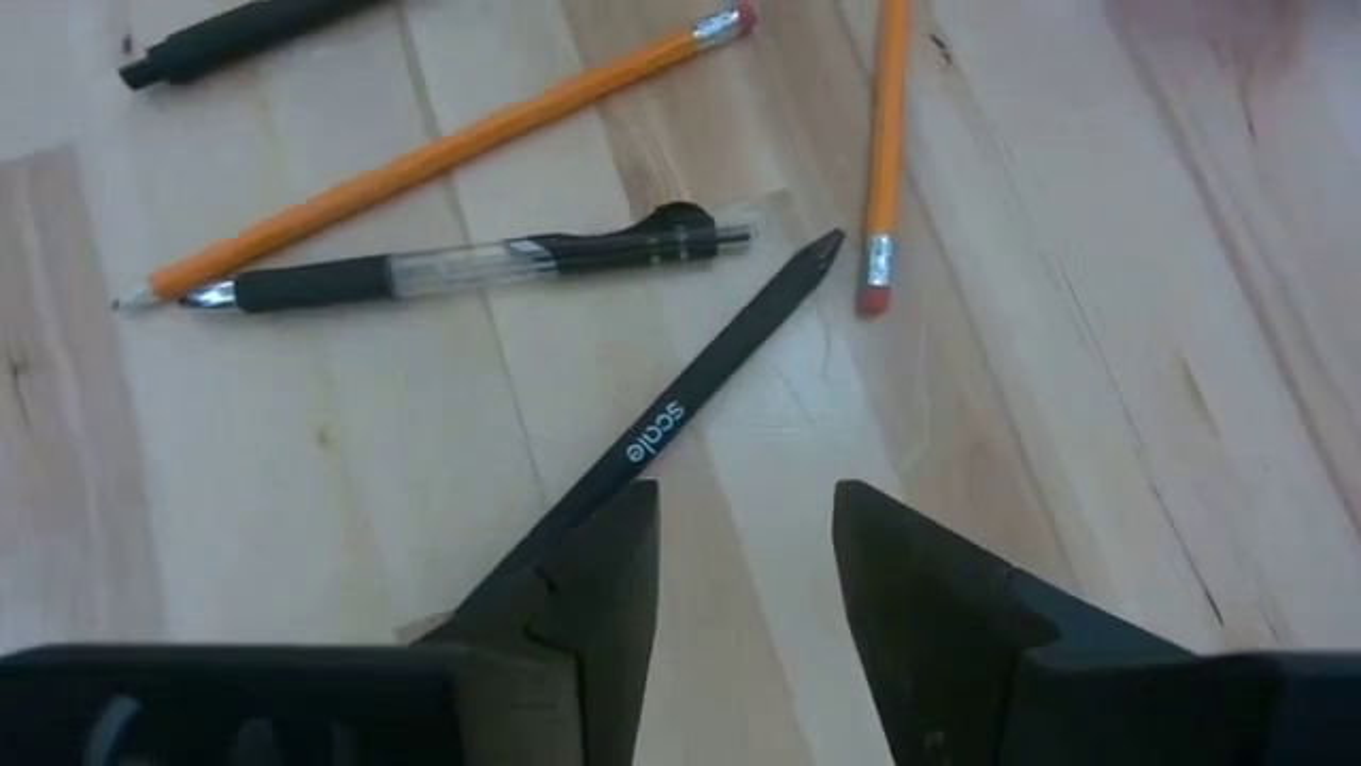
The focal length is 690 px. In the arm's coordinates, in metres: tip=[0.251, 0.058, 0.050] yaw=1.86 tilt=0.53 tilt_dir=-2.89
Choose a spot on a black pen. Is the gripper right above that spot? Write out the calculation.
Black pen: at (758, 320)
Spot straight below the gripper: (721, 505)
Gap right in the image ≈ 0.010 m
Gap up in the image ≈ 0.047 m
Image right, in the arm's axes = (cos(yaw), sin(yaw)) = (cos(1.86), sin(1.86)) = (-0.285, 0.958)
Image up, in the arm's axes = (-sin(yaw), cos(yaw)) = (-0.958, -0.285)
Move = gap right × image right + gap up × image up = 0.010 × (-0.285, 0.958) + 0.047 × (-0.958, -0.285) = (-0.048, -0.004) m
Goal = tip + move = (0.251, 0.058) + (-0.048, -0.004) = (0.203, 0.054) m
Distance to move = √((-0.048)² + (-0.004)²) = 0.048 m
Lined up (within 0.02 m)? 0.048 ≥ 0.02, so no
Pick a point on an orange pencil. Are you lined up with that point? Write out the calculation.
Orange pencil: at (251, 245)
Spot straight below the gripper: (721, 505)
Gap right in the image ≈ -0.121 m
Gap up in the image ≈ 0.066 m
Image right, in the arm's axes = (cos(yaw), sin(yaw)) = (cos(1.86), sin(1.86)) = (-0.285, 0.958)
Image up, in the arm's axes = (-sin(yaw), cos(yaw)) = (-0.958, -0.285)
Move = gap right × image right + gap up × image up = -0.121 × (-0.285, 0.958) + 0.066 × (-0.958, -0.285) = (-0.029, -0.135) m
Goal = tip + move = (0.251, 0.058) + (-0.029, -0.135) = (0.222, -0.077) m
Distance to move = √((-0.029)² + (-0.135)²) = 0.138 m
Lined up (within 0.02 m)? 0.138 ≥ 0.02, so no
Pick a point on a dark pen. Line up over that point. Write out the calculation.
Dark pen: at (677, 235)
Spot straight below the gripper: (721, 505)
Gap right in the image ≈ -0.011 m
Gap up in the image ≈ 0.069 m
Image right, in the arm's axes = (cos(yaw), sin(yaw)) = (cos(1.86), sin(1.86)) = (-0.285, 0.958)
Image up, in the arm's axes = (-sin(yaw), cos(yaw)) = (-0.958, -0.285)
Move = gap right × image right + gap up × image up = -0.011 × (-0.285, 0.958) + 0.069 × (-0.958, -0.285) = (-0.063, -0.030) m
Goal = tip + move = (0.251, 0.058) + (-0.063, -0.030) = (0.188, 0.028) m
Distance to move = √((-0.063)² + (-0.030)²) = 0.070 m
Lined up before moving (within 0.02 m)? 0.070 ≥ 0.02, so no
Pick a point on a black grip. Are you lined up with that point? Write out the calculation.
Black grip: at (351, 279)
Spot straight below the gripper: (721, 505)
Gap right in the image ≈ -0.093 m
Gap up in the image ≈ 0.056 m
Image right, in the arm's axes = (cos(yaw), sin(yaw)) = (cos(1.86), sin(1.86)) = (-0.285, 0.958)
Image up, in the arm's axes = (-sin(yaw), cos(yaw)) = (-0.958, -0.285)
Move = gap right × image right + gap up × image up = -0.093 × (-0.285, 0.958) + 0.056 × (-0.958, -0.285) = (-0.027, -0.105) m
Goal = tip + move = (0.251, 0.058) + (-0.027, -0.105) = (0.224, -0.047) m
Distance to move = √((-0.027)² + (-0.105)²) = 0.108 m
Lined up (within 0.02 m)? 0.108 ≥ 0.02, so no
